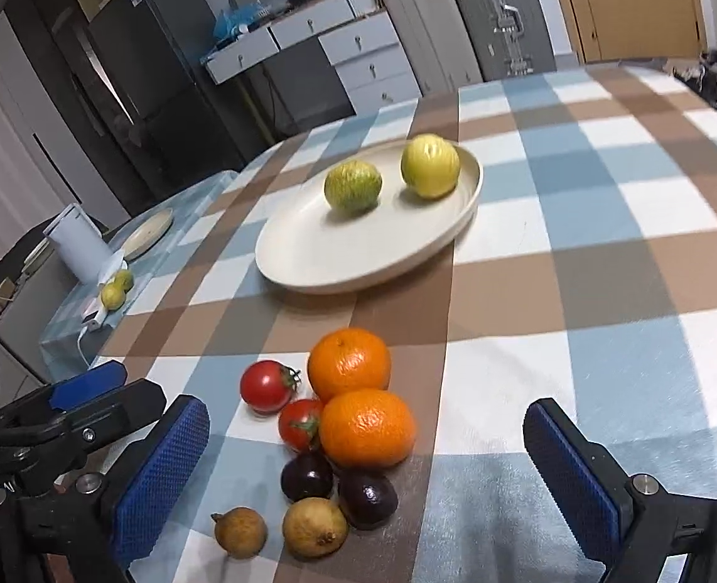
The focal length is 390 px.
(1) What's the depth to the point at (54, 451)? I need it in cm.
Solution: ~9.4 centimeters
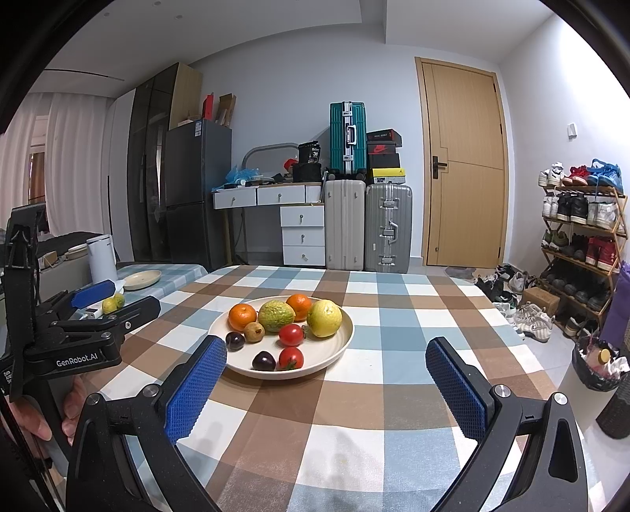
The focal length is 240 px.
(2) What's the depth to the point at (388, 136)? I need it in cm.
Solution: ~168.1 centimeters
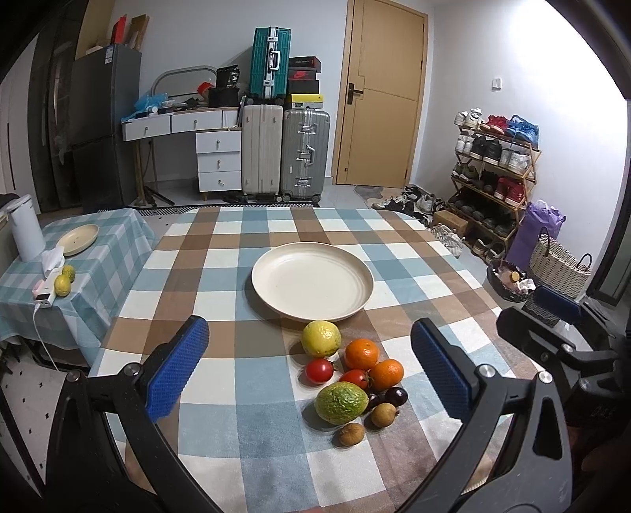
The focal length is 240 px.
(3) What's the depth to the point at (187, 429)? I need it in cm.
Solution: ~17.6 centimeters
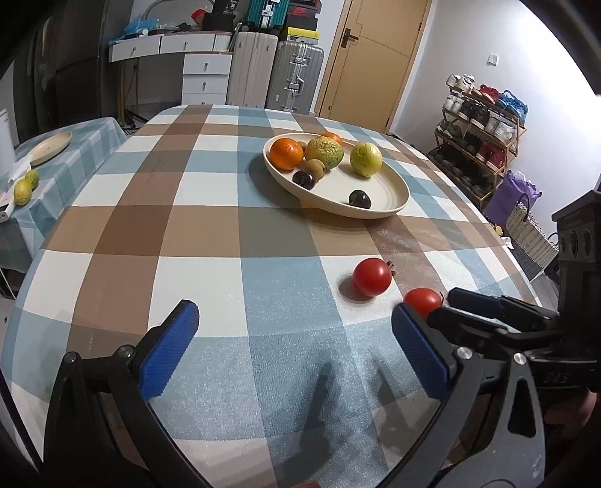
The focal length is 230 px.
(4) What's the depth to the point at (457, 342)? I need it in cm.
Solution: ~9.8 centimeters
